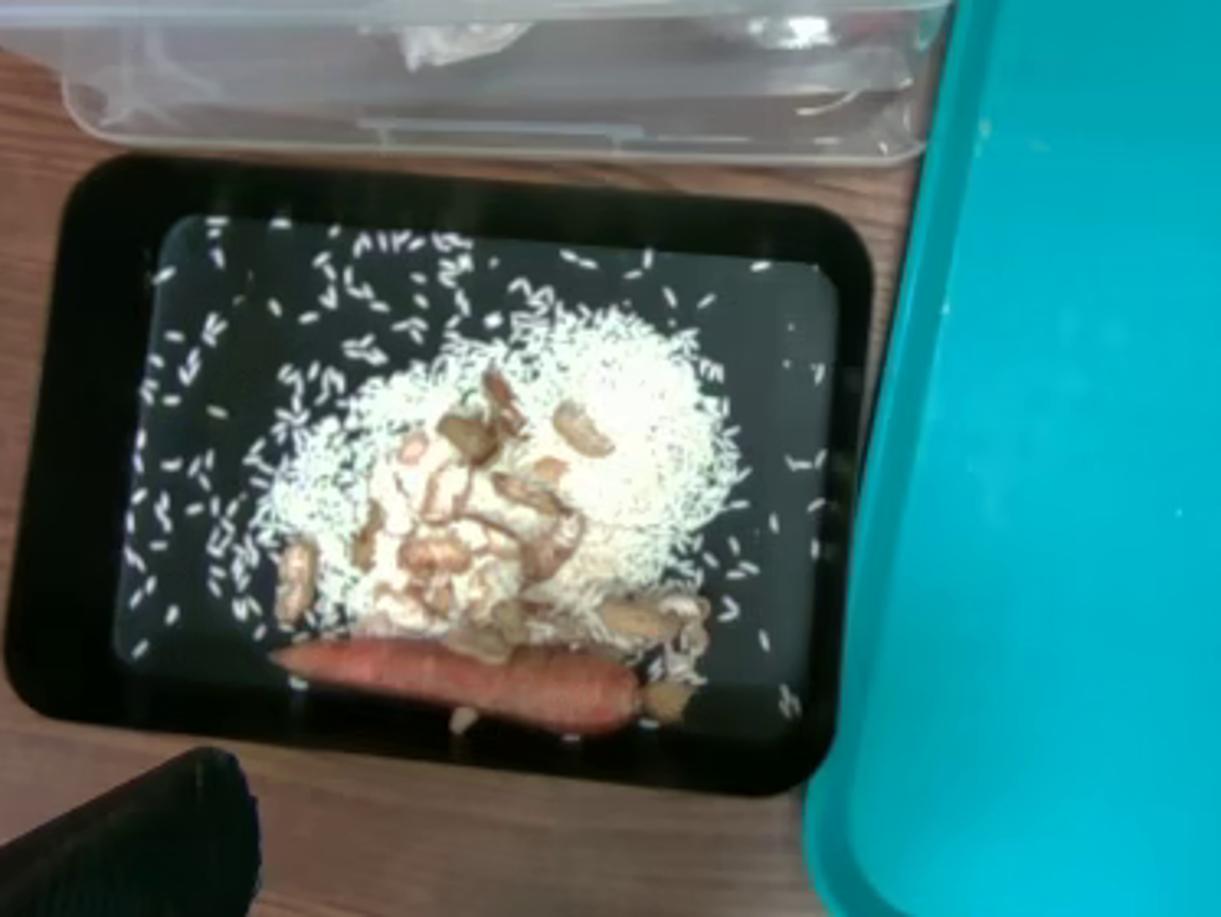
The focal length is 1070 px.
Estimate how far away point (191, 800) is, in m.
0.09
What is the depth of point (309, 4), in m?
0.29
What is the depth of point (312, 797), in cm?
37.1
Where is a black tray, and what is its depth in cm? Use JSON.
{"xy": [198, 682], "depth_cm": 37.2}
